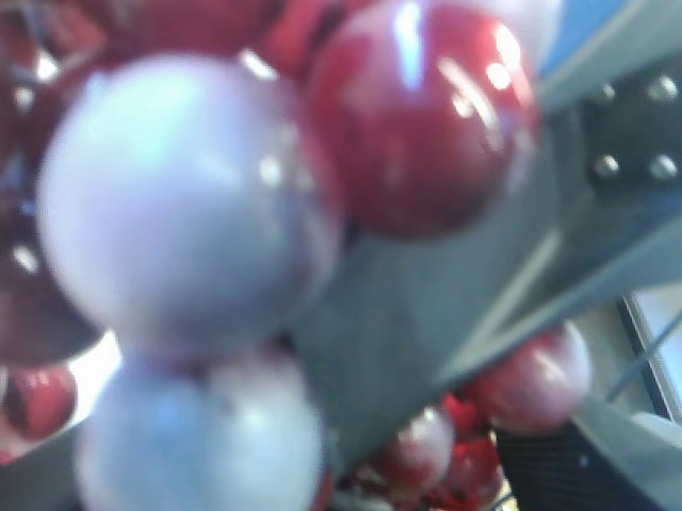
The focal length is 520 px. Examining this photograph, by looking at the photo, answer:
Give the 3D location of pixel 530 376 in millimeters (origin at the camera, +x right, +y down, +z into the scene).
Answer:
(30, 22, 85)

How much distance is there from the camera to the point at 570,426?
85 mm

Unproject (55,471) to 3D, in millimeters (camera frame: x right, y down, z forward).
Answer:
(-38, 31, 70)

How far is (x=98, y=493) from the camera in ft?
0.202

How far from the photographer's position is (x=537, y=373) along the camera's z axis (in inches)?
3.34

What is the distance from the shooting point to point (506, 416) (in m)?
0.087

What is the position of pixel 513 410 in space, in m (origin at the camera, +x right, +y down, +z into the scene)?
(0.028, 0.028, 0.086)

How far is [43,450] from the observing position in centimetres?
7.5

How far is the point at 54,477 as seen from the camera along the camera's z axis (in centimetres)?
6.8

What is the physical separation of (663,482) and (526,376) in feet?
0.075

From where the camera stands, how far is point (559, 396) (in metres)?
0.084

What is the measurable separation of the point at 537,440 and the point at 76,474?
0.075m

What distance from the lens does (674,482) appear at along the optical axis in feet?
0.220

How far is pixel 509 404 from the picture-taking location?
8.6cm
